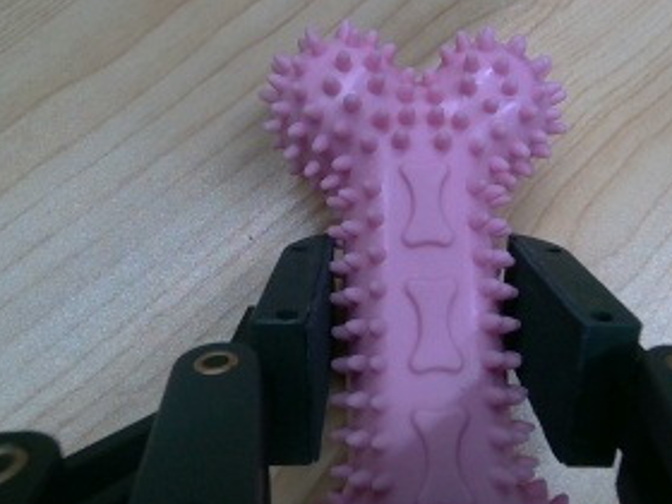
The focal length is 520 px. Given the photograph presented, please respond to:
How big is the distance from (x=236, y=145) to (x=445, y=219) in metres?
0.062

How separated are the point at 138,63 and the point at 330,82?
0.220 ft

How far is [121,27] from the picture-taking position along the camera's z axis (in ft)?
0.427

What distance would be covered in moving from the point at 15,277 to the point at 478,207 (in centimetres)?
9.9

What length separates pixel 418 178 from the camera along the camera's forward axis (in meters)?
0.082

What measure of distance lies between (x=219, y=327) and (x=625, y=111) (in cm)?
10.8

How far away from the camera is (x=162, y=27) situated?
130 mm

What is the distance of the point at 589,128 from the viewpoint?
122 millimetres

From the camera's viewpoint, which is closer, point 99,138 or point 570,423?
point 570,423

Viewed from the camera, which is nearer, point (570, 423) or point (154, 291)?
point (570, 423)

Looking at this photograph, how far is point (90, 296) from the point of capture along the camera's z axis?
0.378 feet

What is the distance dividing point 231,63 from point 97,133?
3.5cm

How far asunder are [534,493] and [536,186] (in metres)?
0.071

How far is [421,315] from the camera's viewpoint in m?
0.076

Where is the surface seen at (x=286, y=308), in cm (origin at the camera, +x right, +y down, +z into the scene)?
(-0.7, 0.8, 7.4)

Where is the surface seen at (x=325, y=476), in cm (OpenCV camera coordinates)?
(-0.2, 4.2, 9.9)

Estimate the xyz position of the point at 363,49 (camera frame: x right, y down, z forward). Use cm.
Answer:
(0.5, -3.4, 8.6)

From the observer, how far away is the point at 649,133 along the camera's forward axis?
121 millimetres

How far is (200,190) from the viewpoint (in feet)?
0.394

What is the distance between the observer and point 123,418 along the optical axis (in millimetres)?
109

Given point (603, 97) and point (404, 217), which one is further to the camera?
point (603, 97)
